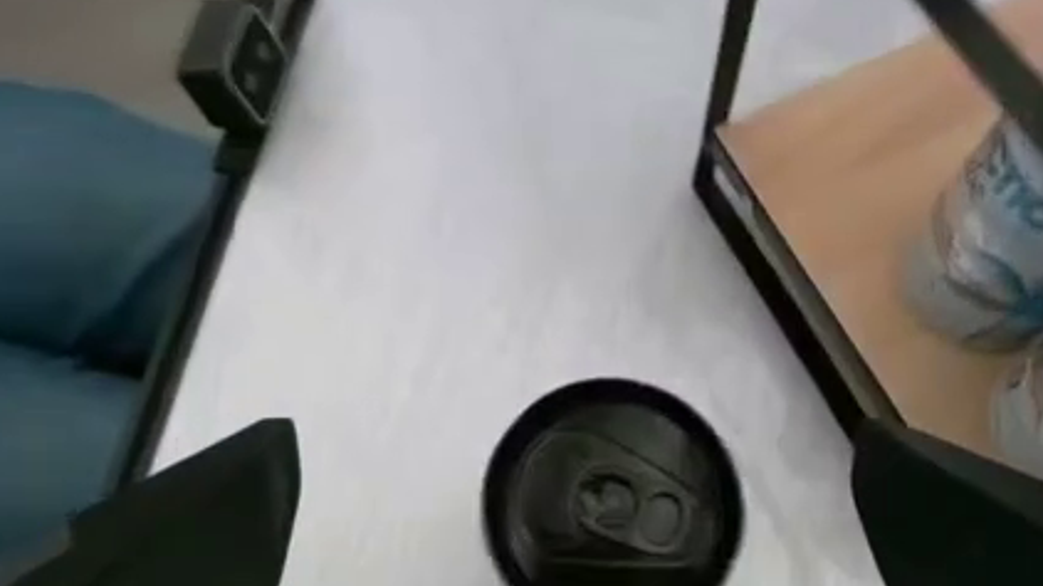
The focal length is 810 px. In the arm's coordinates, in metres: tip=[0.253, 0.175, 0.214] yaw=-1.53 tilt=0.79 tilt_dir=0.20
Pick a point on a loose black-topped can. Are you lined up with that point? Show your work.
Loose black-topped can: at (614, 510)
Going straight down, the gripper lands at: (611, 542)
Gap right in the picture ~ 0.001 m
Gap up in the picture ~ 0.007 m
Picture right, in the arm's axes = (cos(yaw), sin(yaw)) = (cos(-1.53), sin(-1.53)) = (0.041, -0.999)
Picture up, in the arm's axes = (-sin(yaw), cos(yaw)) = (0.999, 0.041)
Move = gap right * picture right + gap up * picture up = 0.001 * (0.041, -0.999) + 0.007 * (0.999, 0.041) = (0.007, -0.001) m
Target = tip + move = (0.253, 0.175) + (0.007, -0.001) = (0.260, 0.174) m
Length of the move = sqrt(0.007**2 + (-0.001)**2) = 0.007 m
Lined up (within 0.02 m)? 0.007 < 0.02, so yes
